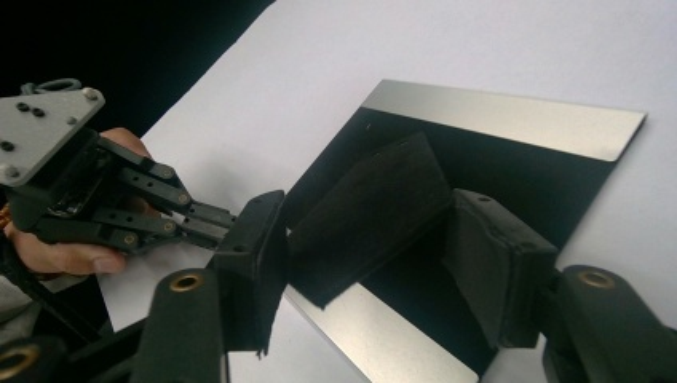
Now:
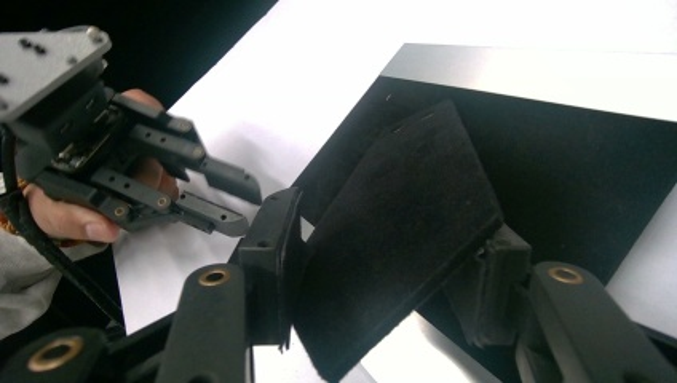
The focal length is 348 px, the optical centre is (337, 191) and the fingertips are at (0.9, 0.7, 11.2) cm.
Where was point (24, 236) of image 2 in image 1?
[7, 277]
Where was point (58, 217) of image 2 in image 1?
[62, 258]
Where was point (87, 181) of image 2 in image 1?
[89, 220]
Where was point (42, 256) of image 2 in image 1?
[22, 291]
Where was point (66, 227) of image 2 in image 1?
[73, 265]
